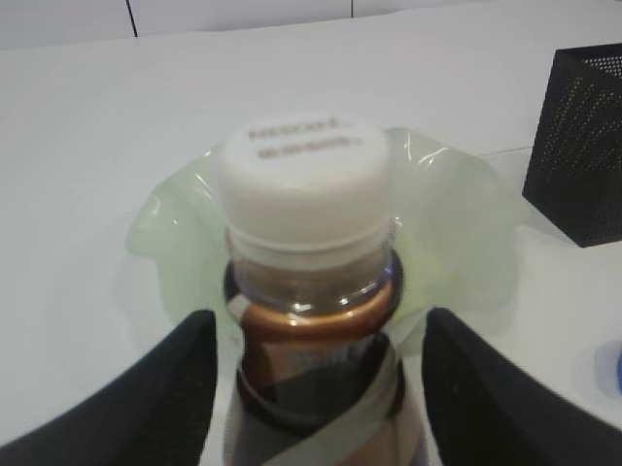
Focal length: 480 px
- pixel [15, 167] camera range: 0.46 m
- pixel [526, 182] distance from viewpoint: 0.36 m
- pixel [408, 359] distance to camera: 0.24 m
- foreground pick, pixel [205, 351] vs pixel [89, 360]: Pixel [205, 351]
